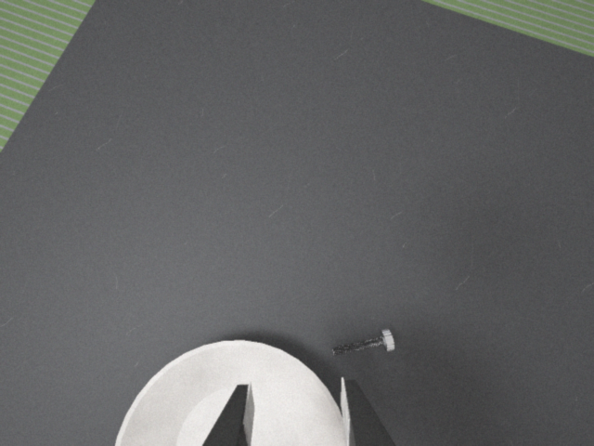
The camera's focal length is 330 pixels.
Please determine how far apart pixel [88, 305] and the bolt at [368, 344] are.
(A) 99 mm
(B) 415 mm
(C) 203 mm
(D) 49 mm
(C)
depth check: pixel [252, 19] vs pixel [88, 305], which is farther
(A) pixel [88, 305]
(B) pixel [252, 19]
(B)
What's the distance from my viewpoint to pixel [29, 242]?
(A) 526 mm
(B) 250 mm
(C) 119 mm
(B)
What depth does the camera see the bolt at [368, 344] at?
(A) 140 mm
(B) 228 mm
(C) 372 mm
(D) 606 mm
(B)
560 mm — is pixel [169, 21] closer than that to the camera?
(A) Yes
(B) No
(A)
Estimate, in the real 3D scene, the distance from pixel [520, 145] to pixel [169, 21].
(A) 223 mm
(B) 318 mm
(B)
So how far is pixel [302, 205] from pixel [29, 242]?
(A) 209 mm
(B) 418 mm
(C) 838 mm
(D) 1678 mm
(A)
